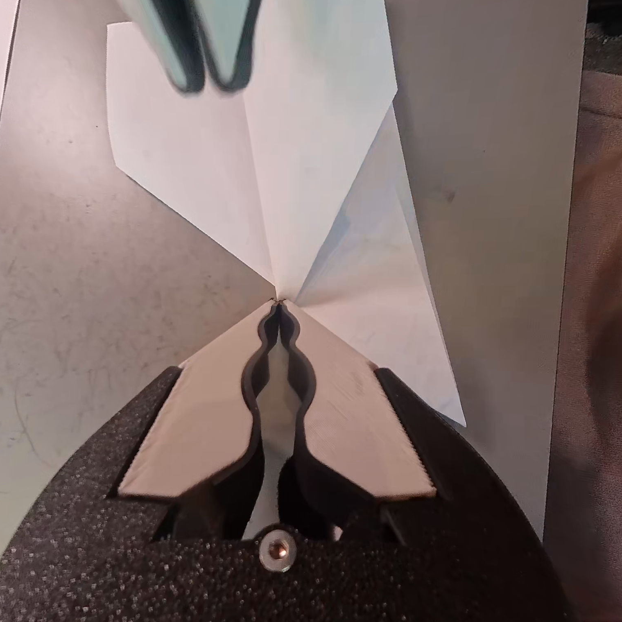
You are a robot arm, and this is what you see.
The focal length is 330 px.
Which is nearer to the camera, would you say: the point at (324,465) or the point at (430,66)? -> The point at (324,465).
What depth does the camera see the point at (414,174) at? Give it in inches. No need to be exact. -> Around 6 inches.
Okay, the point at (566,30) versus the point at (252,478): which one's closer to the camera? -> The point at (252,478).
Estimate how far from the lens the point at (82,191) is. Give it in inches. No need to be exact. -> Around 7 inches.
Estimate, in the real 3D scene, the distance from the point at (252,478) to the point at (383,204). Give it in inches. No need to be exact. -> Around 5 inches.
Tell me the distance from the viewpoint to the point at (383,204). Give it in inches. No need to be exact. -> Around 6 inches.
